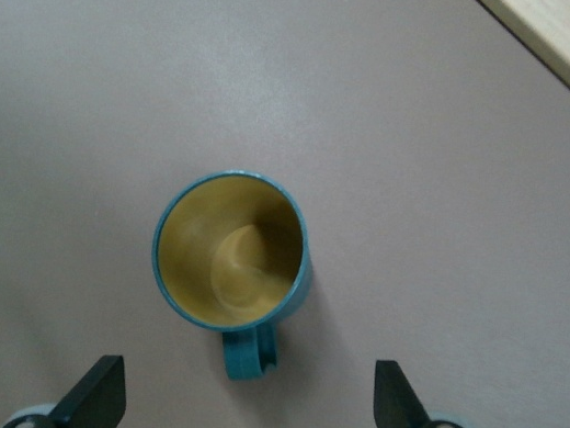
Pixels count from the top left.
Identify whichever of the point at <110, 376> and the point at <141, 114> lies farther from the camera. the point at <141, 114>
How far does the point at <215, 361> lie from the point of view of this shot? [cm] 29.5 centimeters
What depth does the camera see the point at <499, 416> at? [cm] 26.6 centimeters
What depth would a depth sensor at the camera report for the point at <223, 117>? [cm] 34.7 centimeters
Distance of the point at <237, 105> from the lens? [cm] 34.8 centimeters
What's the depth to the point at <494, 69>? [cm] 33.1 centimeters
